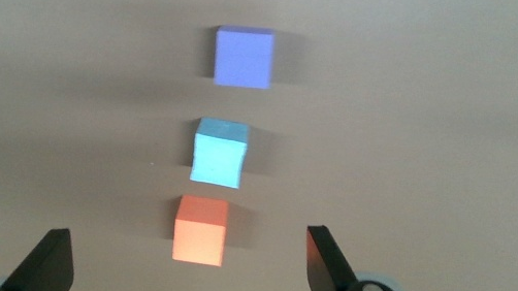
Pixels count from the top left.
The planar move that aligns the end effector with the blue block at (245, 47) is 44 mm right and 72 mm up.
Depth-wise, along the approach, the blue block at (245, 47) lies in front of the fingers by 274 mm.
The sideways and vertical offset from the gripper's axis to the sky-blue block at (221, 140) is 19 mm right and 36 mm down.
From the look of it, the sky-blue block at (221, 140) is 464 mm from the camera.
